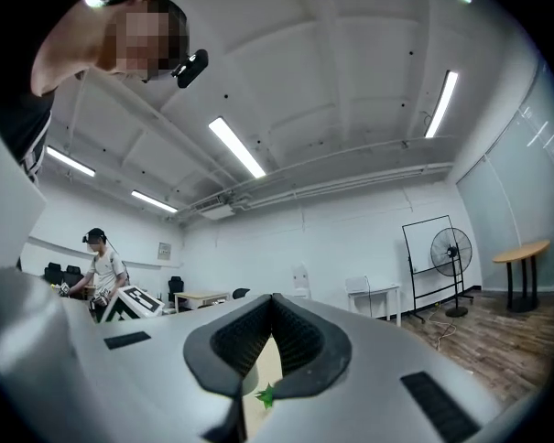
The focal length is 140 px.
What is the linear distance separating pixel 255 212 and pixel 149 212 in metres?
3.468

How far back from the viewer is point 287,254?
2.950m

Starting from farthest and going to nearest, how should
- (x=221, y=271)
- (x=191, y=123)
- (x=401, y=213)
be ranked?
(x=221, y=271)
(x=401, y=213)
(x=191, y=123)

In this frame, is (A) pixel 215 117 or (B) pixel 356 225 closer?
(A) pixel 215 117

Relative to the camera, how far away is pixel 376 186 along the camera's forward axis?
107.01 inches

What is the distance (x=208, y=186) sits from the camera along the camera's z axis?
3399 mm

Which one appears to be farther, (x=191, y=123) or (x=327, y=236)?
(x=327, y=236)

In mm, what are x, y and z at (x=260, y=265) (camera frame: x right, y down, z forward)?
(-379, 1027, 3084)

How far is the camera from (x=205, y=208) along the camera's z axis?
10.820 feet

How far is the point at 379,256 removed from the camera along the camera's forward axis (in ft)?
7.453

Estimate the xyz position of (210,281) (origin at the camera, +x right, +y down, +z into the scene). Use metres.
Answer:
(-1.888, 1.690, 3.475)

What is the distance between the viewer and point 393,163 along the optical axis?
2.614 meters

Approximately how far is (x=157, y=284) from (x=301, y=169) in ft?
17.417

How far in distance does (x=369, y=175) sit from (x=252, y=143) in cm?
237.3

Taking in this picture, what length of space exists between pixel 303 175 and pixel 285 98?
1.881 meters

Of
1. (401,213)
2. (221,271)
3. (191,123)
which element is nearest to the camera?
(191,123)

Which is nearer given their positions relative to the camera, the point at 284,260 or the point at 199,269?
the point at 284,260

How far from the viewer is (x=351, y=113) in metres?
2.099

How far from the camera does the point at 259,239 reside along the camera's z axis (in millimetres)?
3333

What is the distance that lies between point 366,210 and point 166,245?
18.991 ft

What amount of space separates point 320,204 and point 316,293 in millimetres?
1905

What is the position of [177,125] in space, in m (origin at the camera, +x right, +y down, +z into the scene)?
(-1.741, -1.710, 1.844)

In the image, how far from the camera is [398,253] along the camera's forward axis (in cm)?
214.6
